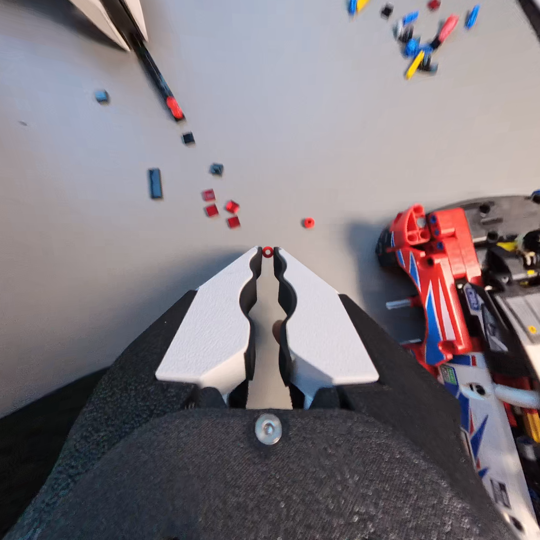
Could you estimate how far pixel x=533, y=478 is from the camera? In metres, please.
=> 0.118 metres from the camera.
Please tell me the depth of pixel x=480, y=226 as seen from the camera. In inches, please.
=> 5.1 inches or so.
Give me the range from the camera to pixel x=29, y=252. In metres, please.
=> Close to 0.172 metres.
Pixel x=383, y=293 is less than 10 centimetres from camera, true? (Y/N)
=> N
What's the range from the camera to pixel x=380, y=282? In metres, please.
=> I'd estimate 0.174 metres.
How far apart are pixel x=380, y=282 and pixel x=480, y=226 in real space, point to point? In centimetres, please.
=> Straight line: 6.7 centimetres.
